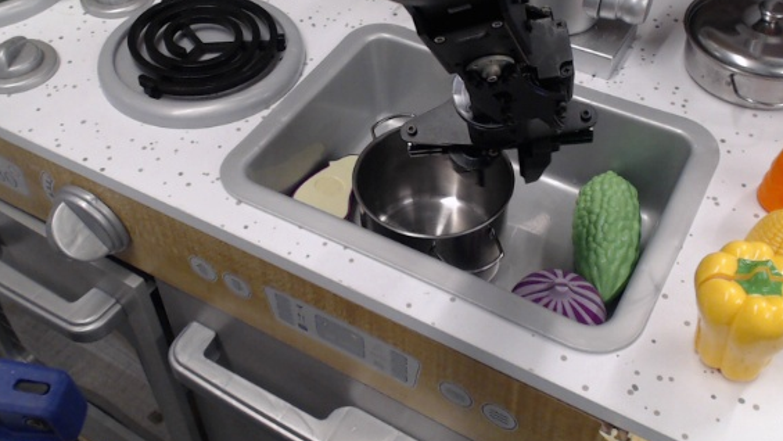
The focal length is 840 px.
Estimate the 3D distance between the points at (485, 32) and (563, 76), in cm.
6.6
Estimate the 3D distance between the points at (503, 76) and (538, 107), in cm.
3.9
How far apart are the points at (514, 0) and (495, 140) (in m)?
0.129
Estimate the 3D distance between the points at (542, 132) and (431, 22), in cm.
14.7
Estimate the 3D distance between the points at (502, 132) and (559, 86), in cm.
6.5
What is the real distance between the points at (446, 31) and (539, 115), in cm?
9.1
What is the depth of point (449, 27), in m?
0.314
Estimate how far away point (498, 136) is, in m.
0.441
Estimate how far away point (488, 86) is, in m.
0.350
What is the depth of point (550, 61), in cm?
37.2
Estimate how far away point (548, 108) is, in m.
0.381
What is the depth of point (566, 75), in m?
0.369
